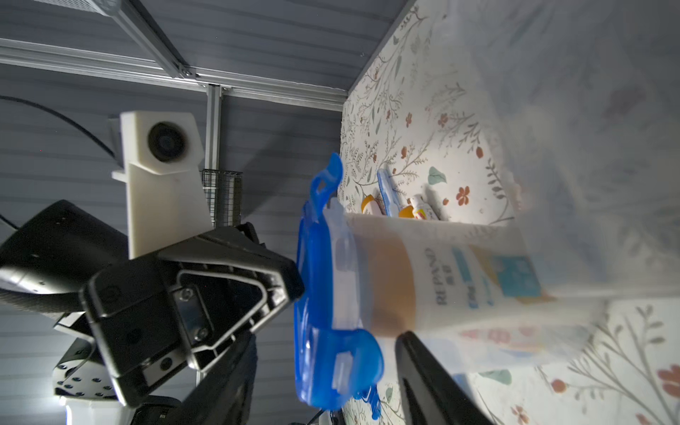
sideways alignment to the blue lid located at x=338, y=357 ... 3 mm to the right
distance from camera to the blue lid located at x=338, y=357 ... 87 mm
